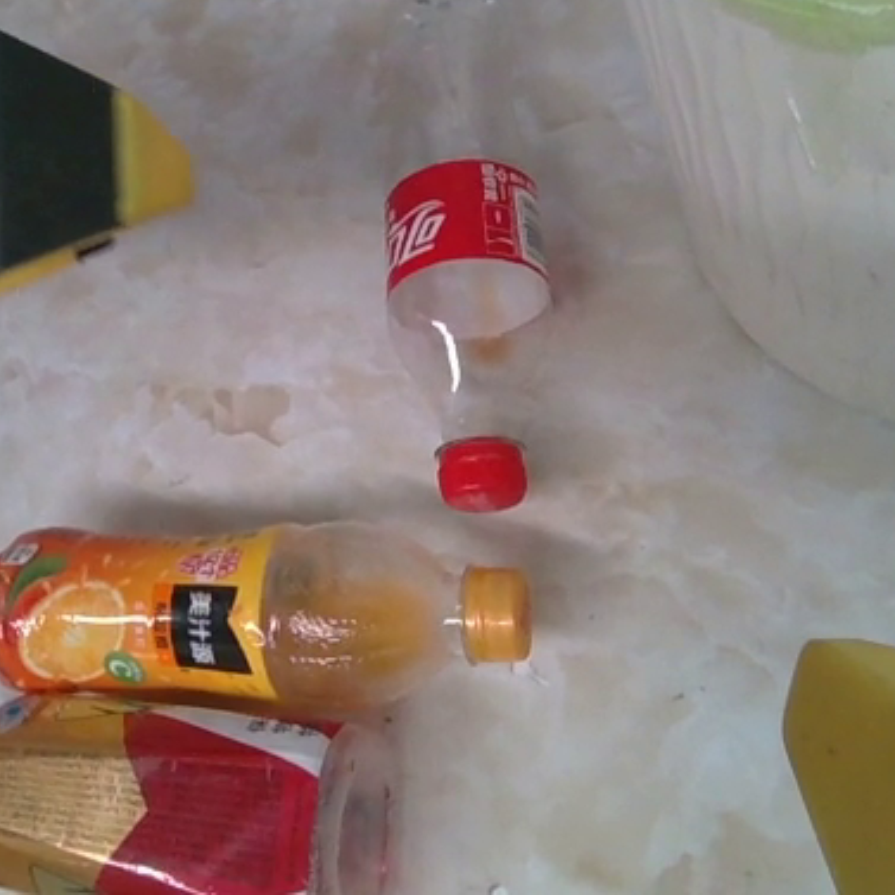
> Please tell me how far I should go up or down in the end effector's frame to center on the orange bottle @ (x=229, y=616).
Shift 15 centimetres down.
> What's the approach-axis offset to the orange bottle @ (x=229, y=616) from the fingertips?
Approx. 17 centimetres.
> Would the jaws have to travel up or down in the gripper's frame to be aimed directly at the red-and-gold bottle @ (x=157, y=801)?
Go down.
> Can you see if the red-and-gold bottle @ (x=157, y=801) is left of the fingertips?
yes
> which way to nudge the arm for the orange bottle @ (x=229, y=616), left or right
Confirmed: left.
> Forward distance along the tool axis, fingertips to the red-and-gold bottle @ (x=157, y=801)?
13 centimetres from the fingertips.
